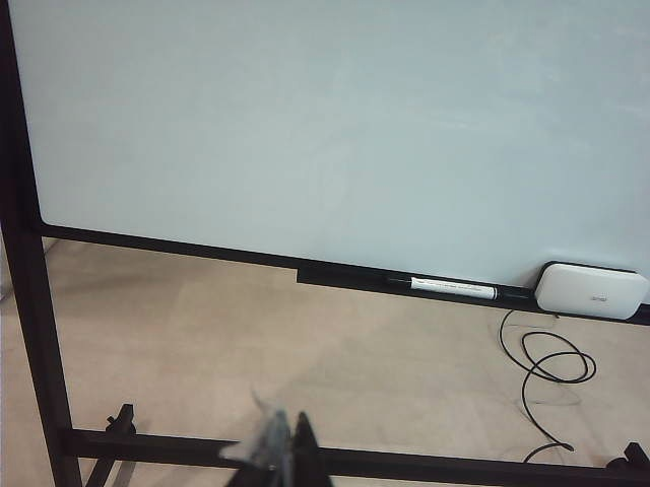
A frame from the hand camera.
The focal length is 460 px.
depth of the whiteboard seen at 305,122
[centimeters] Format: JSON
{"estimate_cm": 48.0}

